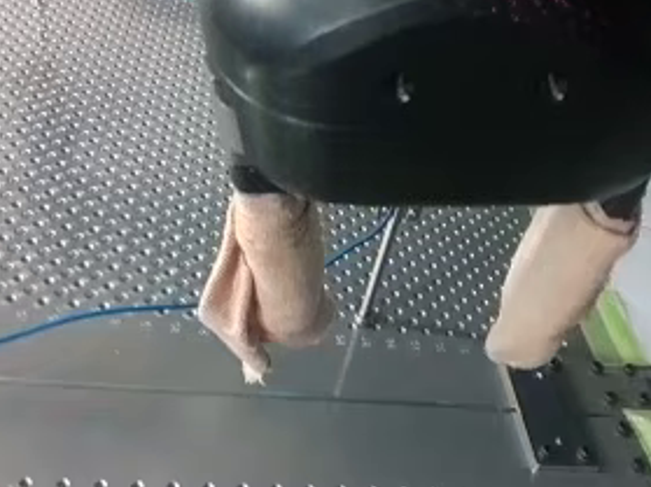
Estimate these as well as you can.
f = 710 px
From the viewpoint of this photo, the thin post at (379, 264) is fifty-two centimetres away.
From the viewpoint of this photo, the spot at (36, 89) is seventy-one centimetres away.
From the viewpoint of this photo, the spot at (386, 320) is fifty-six centimetres away.
